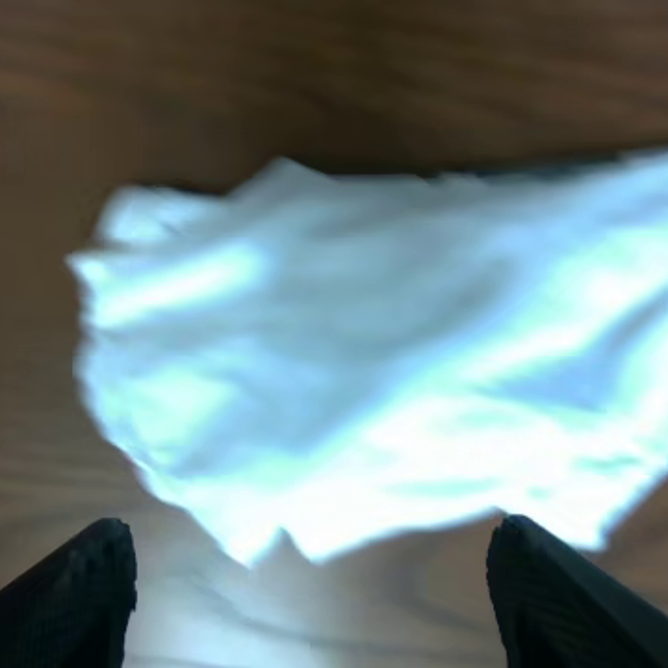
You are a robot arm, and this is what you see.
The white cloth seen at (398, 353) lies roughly 177 mm from the fingertips.
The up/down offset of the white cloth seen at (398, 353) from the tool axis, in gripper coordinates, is 52 mm down.
